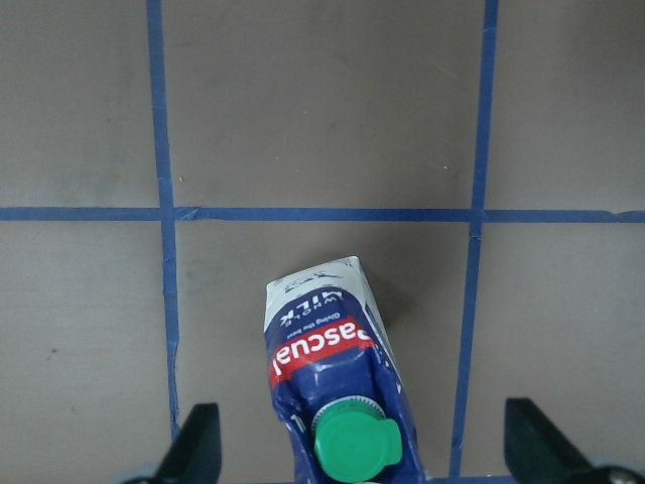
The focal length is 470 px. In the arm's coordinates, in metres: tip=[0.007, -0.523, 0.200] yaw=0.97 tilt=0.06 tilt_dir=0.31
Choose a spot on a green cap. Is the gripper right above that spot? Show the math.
Green cap: at (353, 444)
Where the gripper would land: (348, 365)
Error right in the image ≈ 0.000 m
Error up in the image ≈ -0.027 m
Image right, in the arm's axes = (cos(yaw), sin(yaw)) = (cos(0.97), sin(0.97)) = (0.565, 0.825)
Image up, in the arm's axes = (-sin(yaw), cos(yaw)) = (-0.825, 0.565)
Move = error right × image right + error up × image up = 0.000 × (0.565, 0.825) + (-0.027) × (-0.825, 0.565) = (0.022, -0.015) m
Goal = tip + move = (0.007, -0.523) + (0.022, -0.015) = (0.029, -0.538) m
Distance to move = √(0.022² + (-0.015)²) = 0.027 m
Lined up (within 0.02 m)? 0.027 ≥ 0.02, so no
